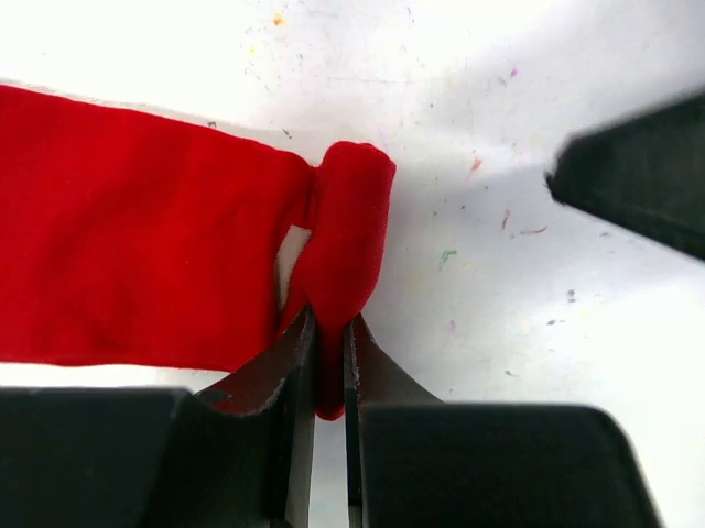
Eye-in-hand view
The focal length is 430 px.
Quick one: depth of the spot at pixel (321,70) in cm? Return JSON.

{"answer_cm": 15.6}

Quick one: depth of the spot at pixel (47,231) in cm? Return JSON.

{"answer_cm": 12.9}

Quick one: depth of the spot at pixel (111,133) in cm? Return JSON.

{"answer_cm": 13.4}

Quick one: depth of the spot at pixel (364,441) in cm? Return JSON.

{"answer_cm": 4.4}

Quick one: depth of the spot at pixel (405,293) in cm? Return JSON.

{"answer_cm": 17.6}

